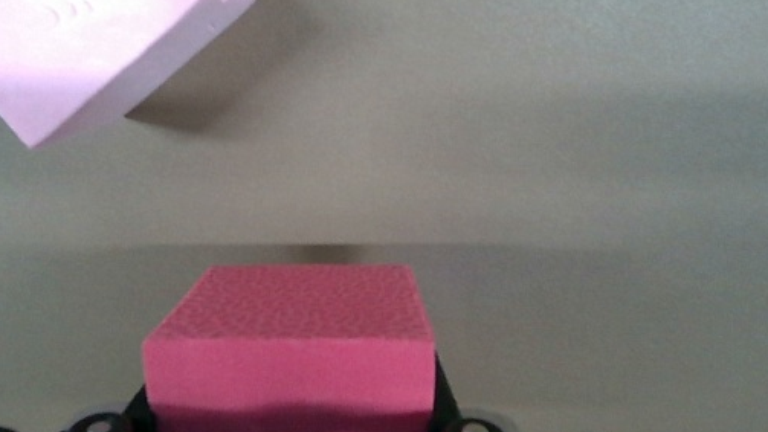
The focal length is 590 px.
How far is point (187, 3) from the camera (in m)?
0.141
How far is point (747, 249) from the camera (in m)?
0.208
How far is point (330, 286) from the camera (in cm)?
14.7
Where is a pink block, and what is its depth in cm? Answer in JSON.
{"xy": [290, 374], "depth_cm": 11.6}
